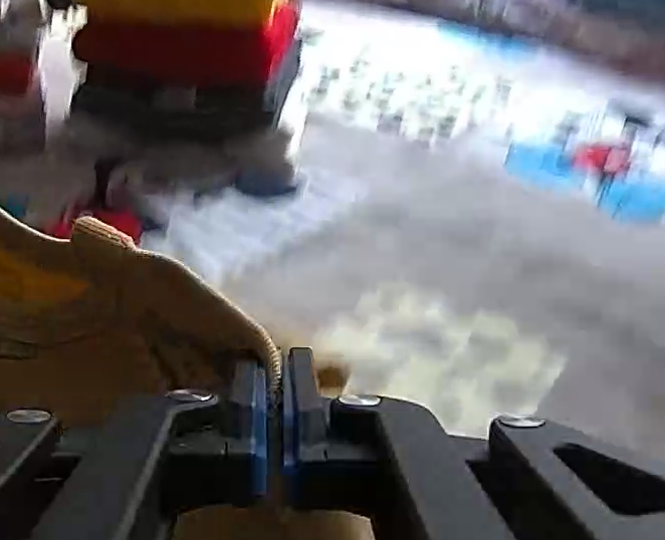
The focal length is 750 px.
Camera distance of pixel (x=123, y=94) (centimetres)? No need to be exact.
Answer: 63 cm
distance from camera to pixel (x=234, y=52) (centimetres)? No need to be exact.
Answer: 61 cm
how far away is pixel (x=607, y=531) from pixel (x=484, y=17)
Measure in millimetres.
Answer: 1288 mm
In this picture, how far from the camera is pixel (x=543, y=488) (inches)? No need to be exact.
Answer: 3 in
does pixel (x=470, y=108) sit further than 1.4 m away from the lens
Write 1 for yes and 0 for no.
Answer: 0
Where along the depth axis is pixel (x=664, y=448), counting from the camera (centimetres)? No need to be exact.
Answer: 38 cm
